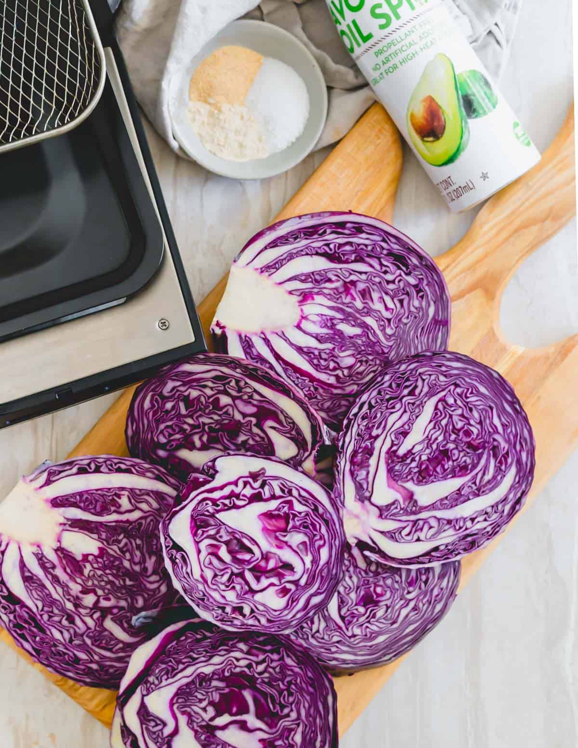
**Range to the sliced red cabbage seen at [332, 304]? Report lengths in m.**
Somewhere near 0.540 meters.

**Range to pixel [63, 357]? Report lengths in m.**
Somewhere near 0.490 meters.

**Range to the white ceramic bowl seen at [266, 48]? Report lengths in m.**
Somewhere near 0.590 meters.

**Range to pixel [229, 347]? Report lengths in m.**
Somewhere near 0.539 meters.

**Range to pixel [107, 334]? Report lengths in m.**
Somewhere near 0.491 meters.

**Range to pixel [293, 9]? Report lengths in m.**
Somewhere near 0.593 meters.

